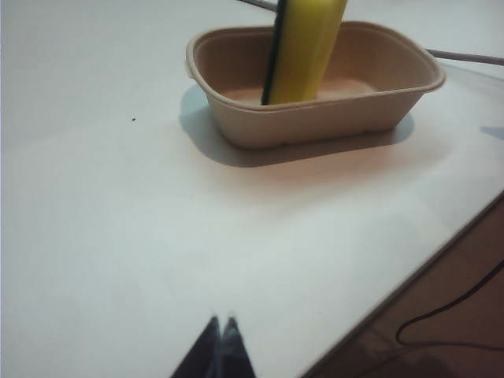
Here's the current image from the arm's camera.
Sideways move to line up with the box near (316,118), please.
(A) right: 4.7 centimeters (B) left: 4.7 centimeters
A
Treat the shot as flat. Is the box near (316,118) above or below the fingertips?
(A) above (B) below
A
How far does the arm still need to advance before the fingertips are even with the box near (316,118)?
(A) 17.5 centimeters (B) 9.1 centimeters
A
